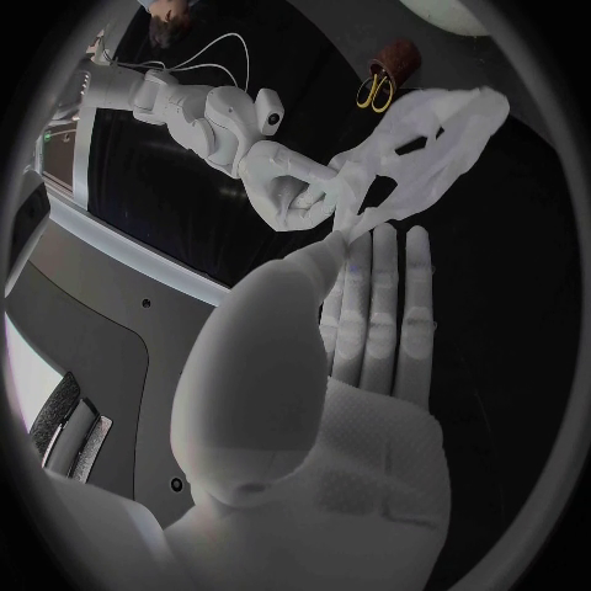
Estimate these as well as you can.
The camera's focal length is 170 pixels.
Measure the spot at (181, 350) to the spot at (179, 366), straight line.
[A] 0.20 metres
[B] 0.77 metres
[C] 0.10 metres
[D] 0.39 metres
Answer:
[C]
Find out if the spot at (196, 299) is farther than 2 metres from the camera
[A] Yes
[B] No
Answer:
[B]
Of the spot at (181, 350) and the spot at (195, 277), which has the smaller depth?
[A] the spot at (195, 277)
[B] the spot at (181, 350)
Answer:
[B]
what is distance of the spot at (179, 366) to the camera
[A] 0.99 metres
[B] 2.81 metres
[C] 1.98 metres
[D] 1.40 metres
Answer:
[A]
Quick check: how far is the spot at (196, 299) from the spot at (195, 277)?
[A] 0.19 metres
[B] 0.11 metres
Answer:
[A]
